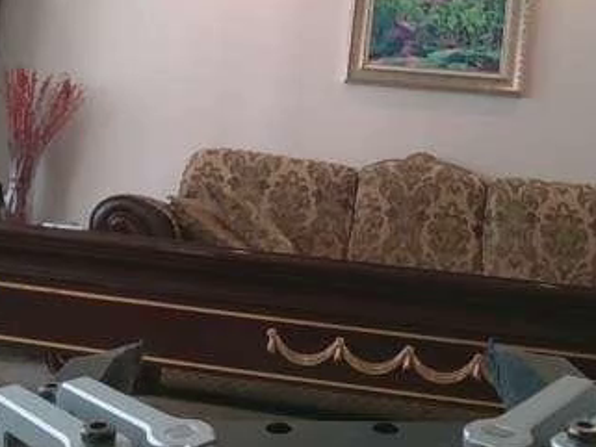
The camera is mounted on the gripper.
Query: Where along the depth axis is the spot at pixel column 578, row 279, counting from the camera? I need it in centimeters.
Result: Approximately 273.8cm
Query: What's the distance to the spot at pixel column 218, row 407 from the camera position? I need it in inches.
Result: Approximately 89.8in
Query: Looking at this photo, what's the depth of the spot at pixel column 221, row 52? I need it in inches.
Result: Approximately 135.2in
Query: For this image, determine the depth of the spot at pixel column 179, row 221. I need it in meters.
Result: Approximately 2.550m
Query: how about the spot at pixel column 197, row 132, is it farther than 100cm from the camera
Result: Yes
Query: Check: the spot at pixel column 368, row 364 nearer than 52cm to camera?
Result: No
